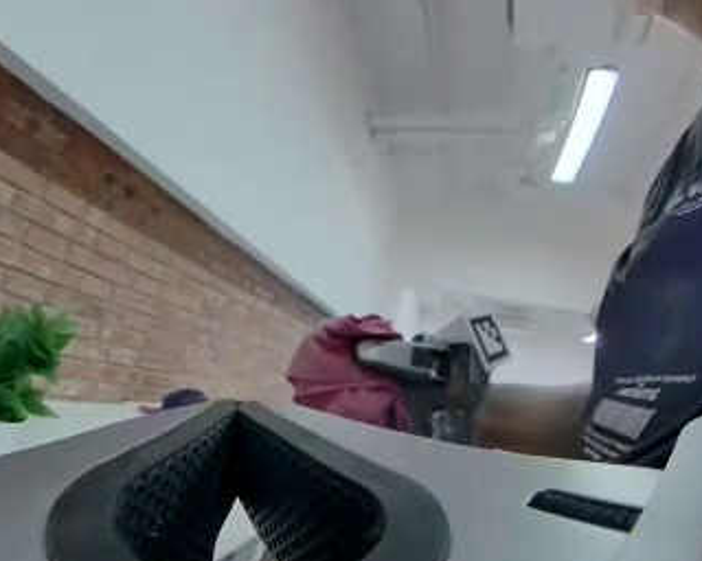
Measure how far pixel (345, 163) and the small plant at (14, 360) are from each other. Approx. 204 cm.
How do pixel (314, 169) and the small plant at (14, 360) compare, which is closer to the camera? The small plant at (14, 360).
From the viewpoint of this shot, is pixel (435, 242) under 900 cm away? Yes.
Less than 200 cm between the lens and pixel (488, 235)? No.
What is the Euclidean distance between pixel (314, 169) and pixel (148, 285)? Approx. 106 cm.
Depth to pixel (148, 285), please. Approx. 92 cm.
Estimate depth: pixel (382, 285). Approx. 384 cm.
